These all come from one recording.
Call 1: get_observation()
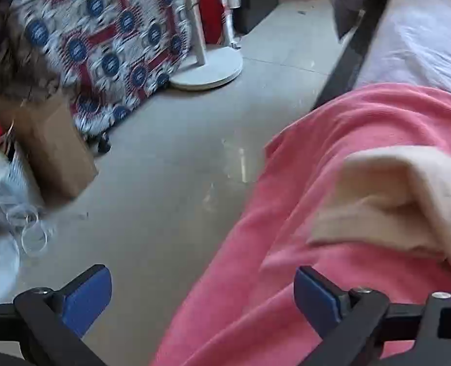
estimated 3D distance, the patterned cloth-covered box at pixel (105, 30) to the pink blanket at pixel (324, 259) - 92.5 cm.
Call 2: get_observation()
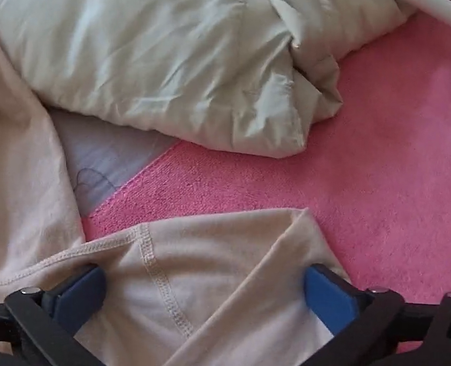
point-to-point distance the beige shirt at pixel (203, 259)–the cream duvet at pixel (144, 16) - 11.5 cm.
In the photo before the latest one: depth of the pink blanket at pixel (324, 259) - 20.4 cm.
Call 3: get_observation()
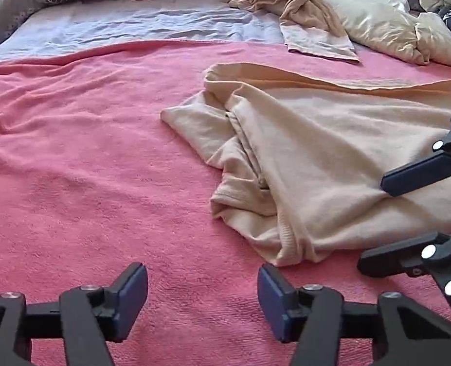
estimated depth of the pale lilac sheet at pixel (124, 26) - 62.7 cm.
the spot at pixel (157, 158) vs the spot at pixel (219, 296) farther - The spot at pixel (157, 158).
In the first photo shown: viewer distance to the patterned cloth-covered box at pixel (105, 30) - 90.2 cm.
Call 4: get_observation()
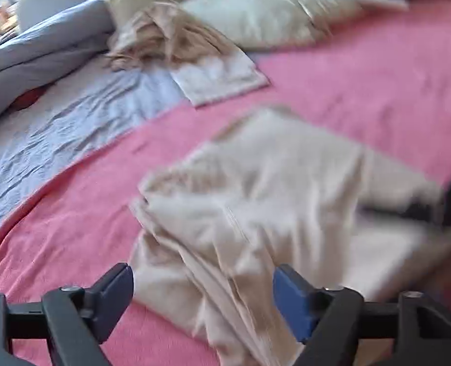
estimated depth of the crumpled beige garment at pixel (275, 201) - 29.2 cm.
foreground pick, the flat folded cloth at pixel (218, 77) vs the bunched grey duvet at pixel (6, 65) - The flat folded cloth.
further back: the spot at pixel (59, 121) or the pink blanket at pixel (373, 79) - The spot at pixel (59, 121).
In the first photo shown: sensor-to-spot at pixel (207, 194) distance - 92.7 cm.
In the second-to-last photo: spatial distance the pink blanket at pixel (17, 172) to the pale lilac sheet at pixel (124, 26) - 49.0 cm.
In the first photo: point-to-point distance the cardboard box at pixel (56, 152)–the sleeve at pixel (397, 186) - 83.0 cm.
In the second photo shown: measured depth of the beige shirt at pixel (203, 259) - 14.1 cm.
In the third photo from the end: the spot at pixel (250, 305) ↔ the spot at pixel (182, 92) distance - 9.2 cm.
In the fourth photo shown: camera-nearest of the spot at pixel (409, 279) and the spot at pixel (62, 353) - The spot at pixel (62, 353).
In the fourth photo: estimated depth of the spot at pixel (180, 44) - 64.6 cm.
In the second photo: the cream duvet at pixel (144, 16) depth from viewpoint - 15.8 cm.
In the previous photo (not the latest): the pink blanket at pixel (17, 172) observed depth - 23.4 cm.
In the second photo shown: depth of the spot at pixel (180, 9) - 15.9 cm.
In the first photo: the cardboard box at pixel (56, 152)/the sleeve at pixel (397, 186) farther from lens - The cardboard box.
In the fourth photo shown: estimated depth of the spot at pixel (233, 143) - 36.3 cm.
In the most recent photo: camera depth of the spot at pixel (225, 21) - 63.5 cm.
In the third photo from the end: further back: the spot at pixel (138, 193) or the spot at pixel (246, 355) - The spot at pixel (138, 193).
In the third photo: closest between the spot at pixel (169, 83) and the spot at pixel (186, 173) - The spot at pixel (186, 173).
